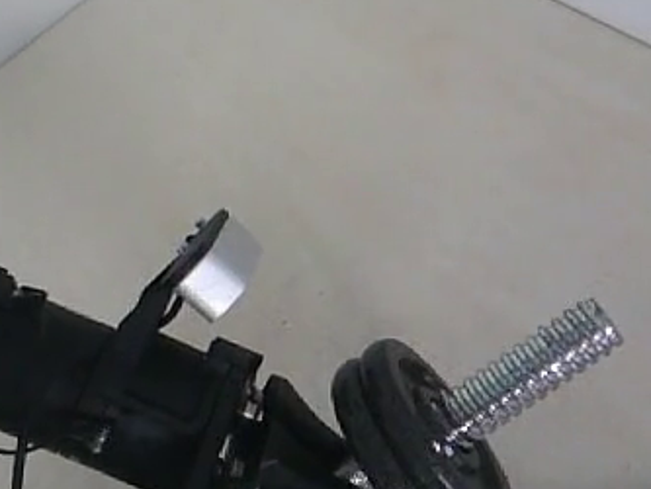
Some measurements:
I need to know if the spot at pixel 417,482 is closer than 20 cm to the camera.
no
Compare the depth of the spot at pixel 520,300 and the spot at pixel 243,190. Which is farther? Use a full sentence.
Comparing the spot at pixel 520,300 with the spot at pixel 243,190, the object at greater depth is the spot at pixel 243,190.
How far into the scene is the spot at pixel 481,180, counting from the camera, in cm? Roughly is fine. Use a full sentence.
The range from the camera to the spot at pixel 481,180 is 61 cm.
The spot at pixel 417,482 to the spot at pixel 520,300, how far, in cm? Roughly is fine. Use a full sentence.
Going straight from the spot at pixel 417,482 to the spot at pixel 520,300 covers 22 cm.
